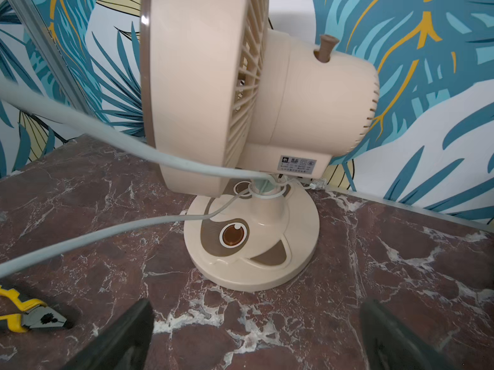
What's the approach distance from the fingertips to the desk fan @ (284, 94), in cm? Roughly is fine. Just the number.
13
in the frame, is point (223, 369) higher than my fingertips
no
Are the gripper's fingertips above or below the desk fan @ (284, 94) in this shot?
below
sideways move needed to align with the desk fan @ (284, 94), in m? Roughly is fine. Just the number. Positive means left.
-0.02
